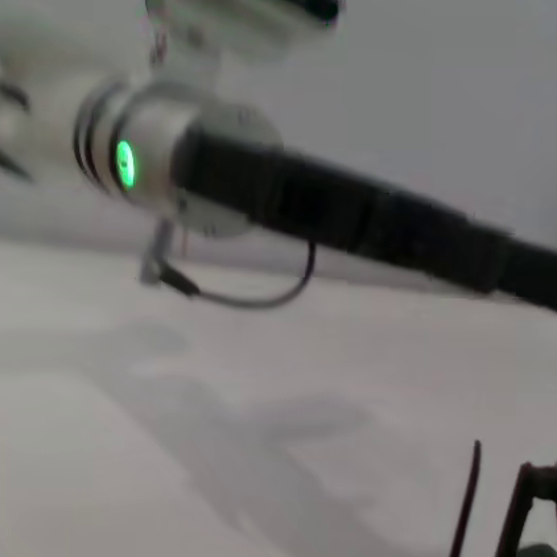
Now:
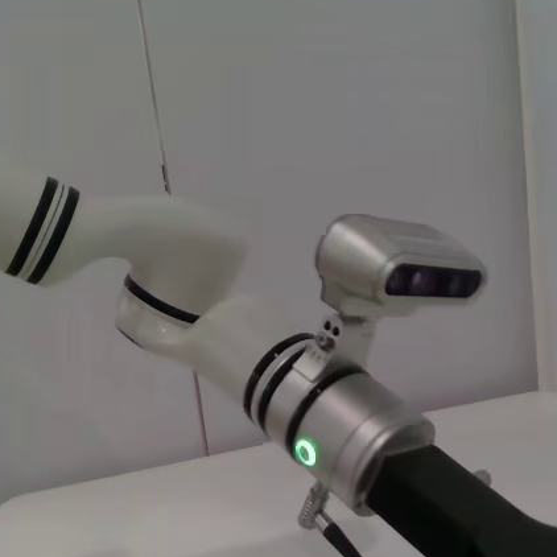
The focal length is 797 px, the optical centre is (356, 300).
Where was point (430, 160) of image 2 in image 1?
[519, 32]
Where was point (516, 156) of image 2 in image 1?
out of view
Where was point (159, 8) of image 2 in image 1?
out of view
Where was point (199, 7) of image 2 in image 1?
out of view
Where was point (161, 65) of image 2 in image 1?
out of view
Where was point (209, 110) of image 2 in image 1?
out of view
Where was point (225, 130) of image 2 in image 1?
out of view
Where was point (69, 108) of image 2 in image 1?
out of view
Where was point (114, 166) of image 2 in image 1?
out of view
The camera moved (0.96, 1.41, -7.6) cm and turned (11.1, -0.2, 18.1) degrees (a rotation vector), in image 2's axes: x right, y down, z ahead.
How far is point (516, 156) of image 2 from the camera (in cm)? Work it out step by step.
In image 1: out of view, so can't triangulate
Depth ≈ 81.9 cm
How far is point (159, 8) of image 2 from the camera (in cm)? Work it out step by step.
In image 1: out of view, so can't triangulate
Depth ≈ 69.0 cm
